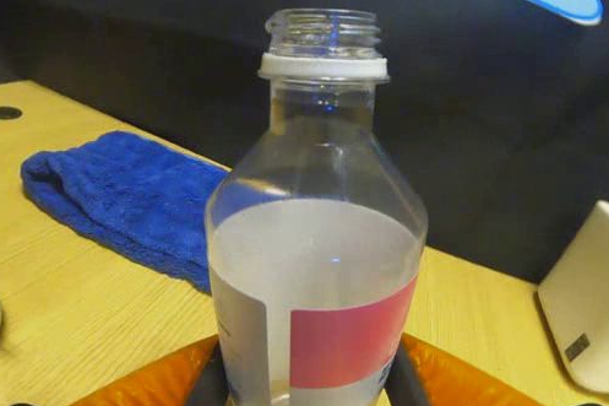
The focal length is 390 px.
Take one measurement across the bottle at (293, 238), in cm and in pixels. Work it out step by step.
True size ≈ 5.0 cm
Edge pixels: (208, 248), (427, 225)
Size in pixels = √((427 - 208)² + (248 - 225)²) = 220 px
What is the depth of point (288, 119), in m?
0.083
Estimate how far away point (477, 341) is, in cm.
31.1
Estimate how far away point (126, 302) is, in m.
0.244
